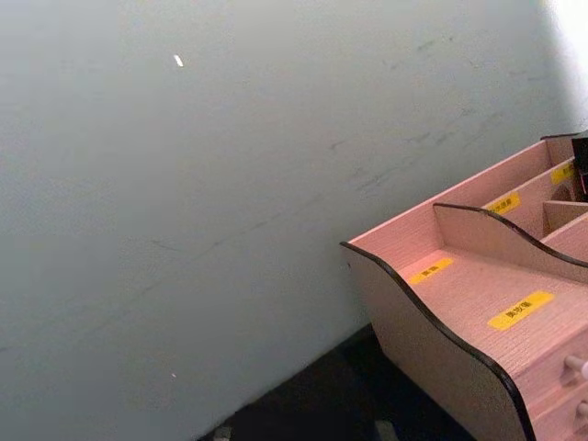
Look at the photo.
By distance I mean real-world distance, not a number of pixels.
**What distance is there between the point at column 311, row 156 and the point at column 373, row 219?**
11.0 centimetres

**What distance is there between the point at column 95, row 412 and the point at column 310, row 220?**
30.2 centimetres

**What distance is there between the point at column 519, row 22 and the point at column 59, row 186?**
54.6 centimetres

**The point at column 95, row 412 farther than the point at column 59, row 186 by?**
5.3 centimetres

